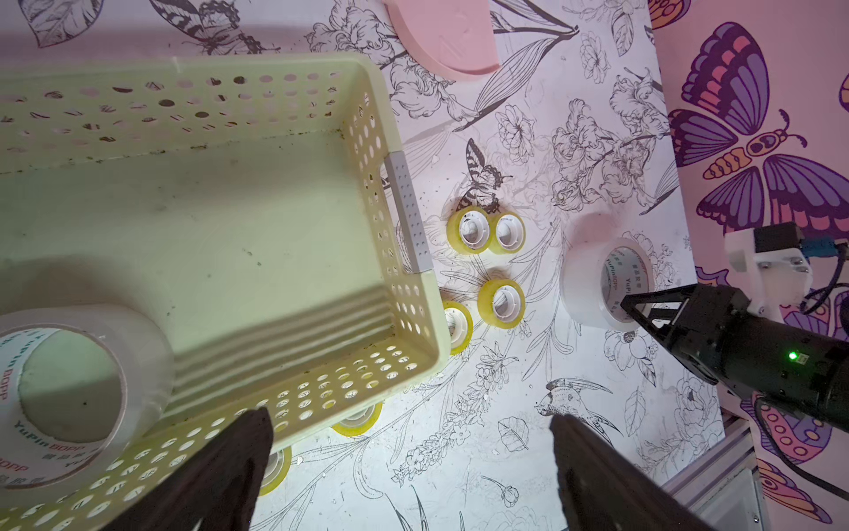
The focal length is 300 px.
Q: How wide is the small yellow roll located at 502,305 from the gripper's point of view? Give it in centimeters. Round it. Spell it out.
A: five centimetres
Q: i need the depth for the pale yellow-green storage box located at 193,200
Give it in centimeters. Round it. Spell it out.
A: twenty-three centimetres
Q: Say the depth of the pink scoop located at 443,30. Give it in centimeters. Round it. Spell it out.
A: thirty-one centimetres
